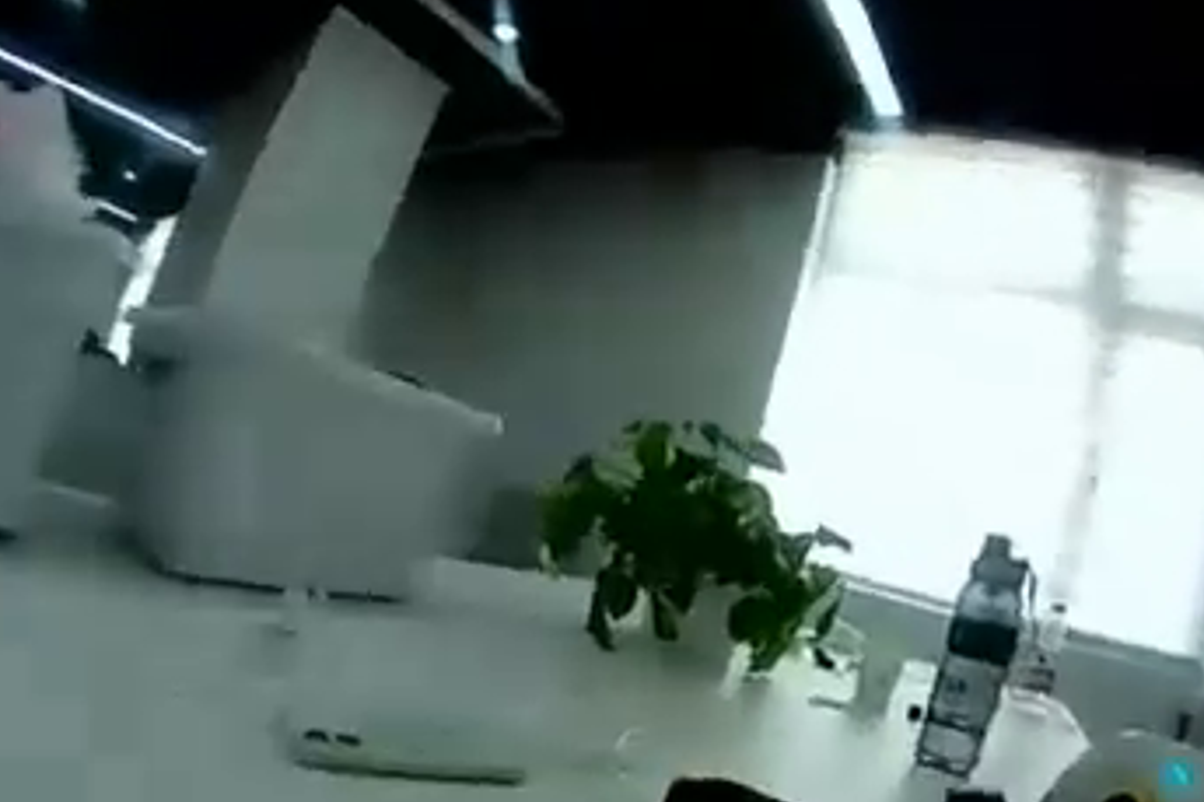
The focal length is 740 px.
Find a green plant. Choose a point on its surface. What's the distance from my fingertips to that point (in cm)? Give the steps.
Where the fingertips would meet: pixel (657, 774), depth ≈ 12.4 cm
Green plant: pixel (673, 509), depth ≈ 96.3 cm
Forward = object depth − fingertip depth = 96.3 − 12.4 = 83.9 cm
Right of the fingertips ≈ 0.5 cm
Down from the fingertips ≈ -2.4 cm
Distance = √(forward² + right² + down²) = √(83.9² + 0.5² + (-2.4)²) = 83.9 cm
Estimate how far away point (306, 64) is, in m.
2.35
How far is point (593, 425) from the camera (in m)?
3.18
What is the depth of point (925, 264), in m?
2.67
